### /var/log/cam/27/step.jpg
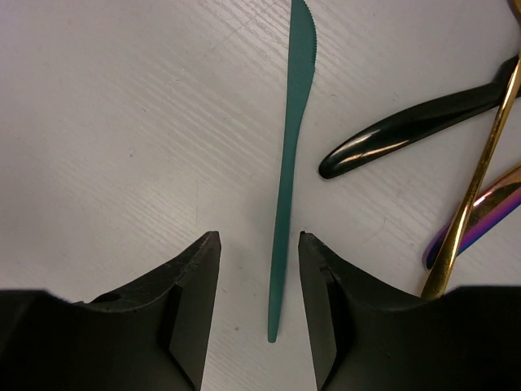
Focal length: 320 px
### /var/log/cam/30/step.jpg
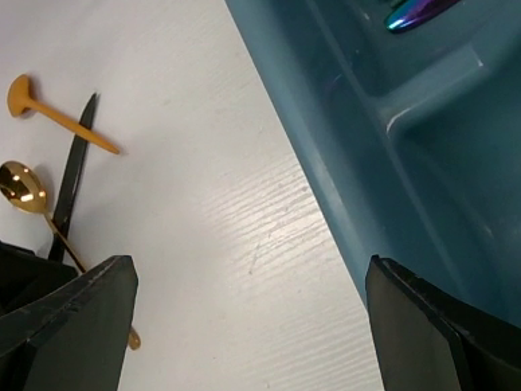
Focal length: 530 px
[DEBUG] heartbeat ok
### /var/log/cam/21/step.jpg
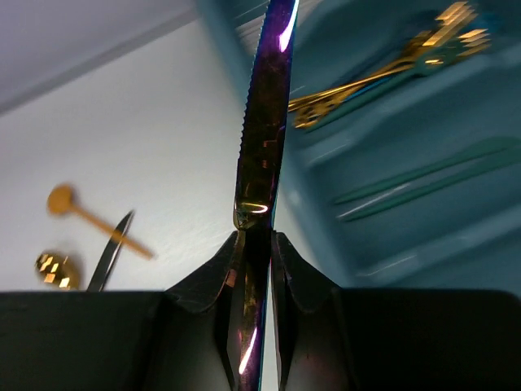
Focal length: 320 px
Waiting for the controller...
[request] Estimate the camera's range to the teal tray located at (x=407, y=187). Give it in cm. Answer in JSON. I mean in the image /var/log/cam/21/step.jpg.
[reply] {"value_cm": 31.7}
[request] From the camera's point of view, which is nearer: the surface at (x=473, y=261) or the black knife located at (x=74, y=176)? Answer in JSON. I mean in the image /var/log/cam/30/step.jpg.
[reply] {"value": "surface at (x=473, y=261)"}
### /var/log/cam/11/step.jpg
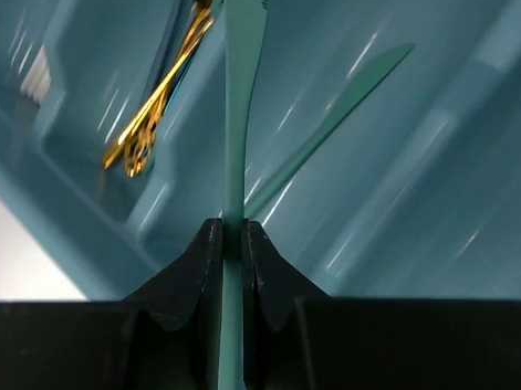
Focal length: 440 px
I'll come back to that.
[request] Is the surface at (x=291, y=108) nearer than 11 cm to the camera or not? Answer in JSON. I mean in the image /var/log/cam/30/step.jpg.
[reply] {"value": false}
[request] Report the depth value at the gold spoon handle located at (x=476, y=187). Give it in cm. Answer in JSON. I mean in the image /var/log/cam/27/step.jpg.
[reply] {"value_cm": 16.3}
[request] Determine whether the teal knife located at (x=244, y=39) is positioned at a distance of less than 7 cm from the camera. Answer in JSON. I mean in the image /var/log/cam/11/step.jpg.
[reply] {"value": false}
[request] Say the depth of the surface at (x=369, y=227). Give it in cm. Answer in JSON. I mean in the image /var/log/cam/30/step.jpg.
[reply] {"value_cm": 19.6}
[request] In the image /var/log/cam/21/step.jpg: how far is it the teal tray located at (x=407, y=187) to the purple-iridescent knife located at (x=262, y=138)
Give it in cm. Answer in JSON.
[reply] {"value_cm": 24.2}
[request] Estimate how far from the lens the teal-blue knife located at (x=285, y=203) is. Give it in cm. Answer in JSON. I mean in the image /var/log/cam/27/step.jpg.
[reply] {"value_cm": 17.6}
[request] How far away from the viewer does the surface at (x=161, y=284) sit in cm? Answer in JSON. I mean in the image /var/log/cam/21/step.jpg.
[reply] {"value_cm": 36.0}
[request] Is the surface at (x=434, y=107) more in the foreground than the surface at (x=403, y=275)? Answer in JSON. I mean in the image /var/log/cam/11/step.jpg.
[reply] {"value": true}
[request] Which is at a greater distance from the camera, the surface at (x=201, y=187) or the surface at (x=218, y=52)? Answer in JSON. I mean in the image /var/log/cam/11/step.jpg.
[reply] {"value": "surface at (x=201, y=187)"}
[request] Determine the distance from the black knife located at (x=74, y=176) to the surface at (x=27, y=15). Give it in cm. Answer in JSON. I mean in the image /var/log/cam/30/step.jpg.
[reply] {"value_cm": 18.4}
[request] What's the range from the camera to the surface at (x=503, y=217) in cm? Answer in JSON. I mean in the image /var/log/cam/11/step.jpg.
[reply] {"value_cm": 24.3}
